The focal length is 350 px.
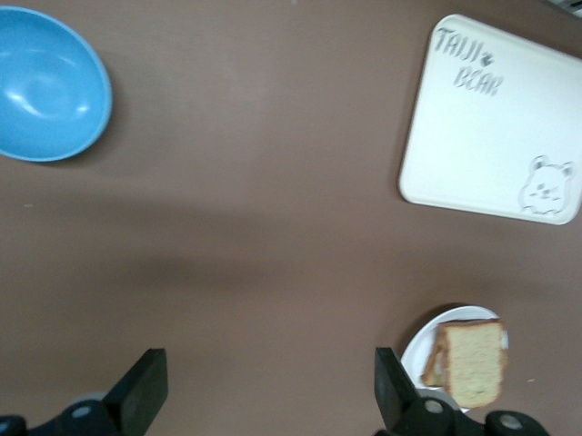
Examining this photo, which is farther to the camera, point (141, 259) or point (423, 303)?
point (423, 303)

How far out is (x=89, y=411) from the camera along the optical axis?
0.10 m

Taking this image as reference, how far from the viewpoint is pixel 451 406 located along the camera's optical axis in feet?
0.34

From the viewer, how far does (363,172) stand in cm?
50.1

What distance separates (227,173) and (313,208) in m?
0.13

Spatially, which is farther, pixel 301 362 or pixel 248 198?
pixel 301 362

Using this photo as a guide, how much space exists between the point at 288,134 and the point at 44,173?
11.22 inches

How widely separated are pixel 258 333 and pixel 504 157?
1.564 feet

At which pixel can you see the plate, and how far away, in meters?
(415, 350), 0.589 meters

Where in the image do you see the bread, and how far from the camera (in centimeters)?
(472,360), 57.4 centimeters

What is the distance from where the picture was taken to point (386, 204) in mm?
524

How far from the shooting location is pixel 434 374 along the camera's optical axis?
604mm

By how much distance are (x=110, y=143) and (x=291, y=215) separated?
0.24m

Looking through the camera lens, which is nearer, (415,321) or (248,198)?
(248,198)

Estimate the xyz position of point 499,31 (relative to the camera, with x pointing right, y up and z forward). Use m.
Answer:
(0.301, 0.280, 0.511)

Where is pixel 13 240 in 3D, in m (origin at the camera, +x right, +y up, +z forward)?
(-0.315, -0.020, 0.391)

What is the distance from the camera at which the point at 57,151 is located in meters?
0.36

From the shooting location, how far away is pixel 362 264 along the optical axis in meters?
0.54

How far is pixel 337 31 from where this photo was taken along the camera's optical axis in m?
0.45
